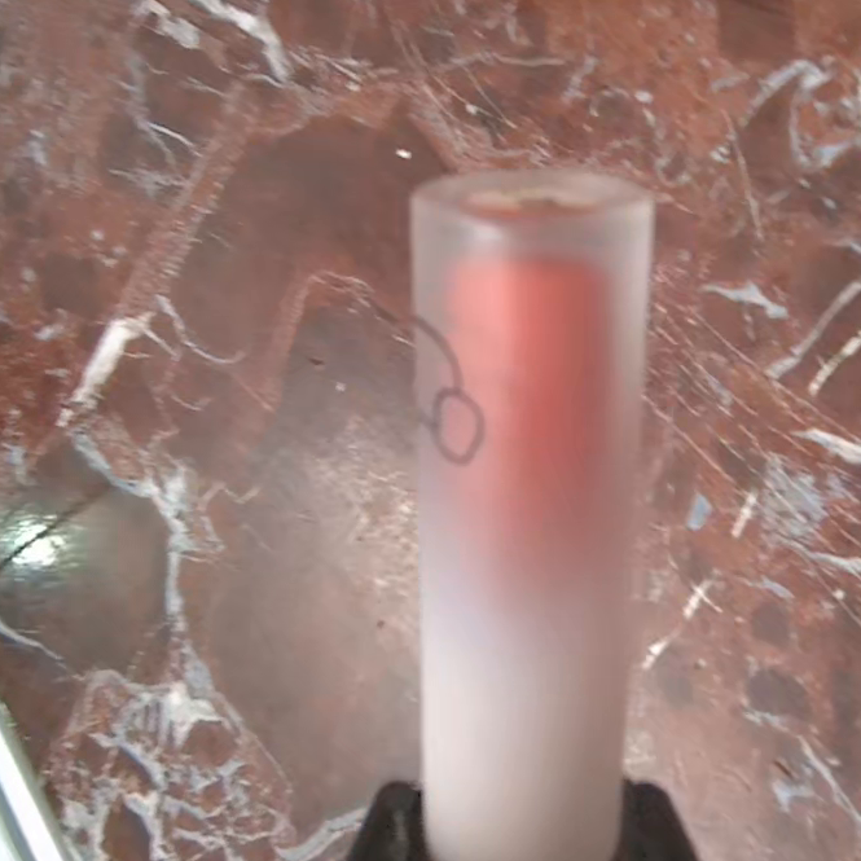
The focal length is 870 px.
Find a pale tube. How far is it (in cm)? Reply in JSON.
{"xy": [530, 245], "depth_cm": 6.2}
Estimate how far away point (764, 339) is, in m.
0.224
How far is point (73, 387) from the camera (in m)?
0.323
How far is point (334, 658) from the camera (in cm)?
26.4
